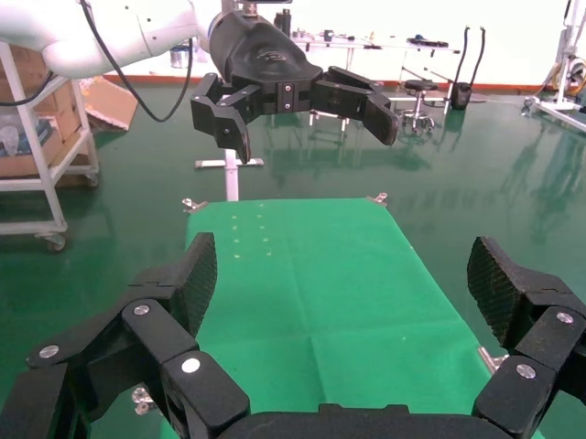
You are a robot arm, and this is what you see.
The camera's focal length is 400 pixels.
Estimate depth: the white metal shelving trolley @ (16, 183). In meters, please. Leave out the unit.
1.78
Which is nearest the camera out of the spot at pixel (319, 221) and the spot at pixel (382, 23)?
spot at pixel (319, 221)
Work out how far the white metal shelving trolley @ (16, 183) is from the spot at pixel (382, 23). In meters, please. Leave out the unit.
3.59
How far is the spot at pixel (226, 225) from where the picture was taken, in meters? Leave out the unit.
1.22
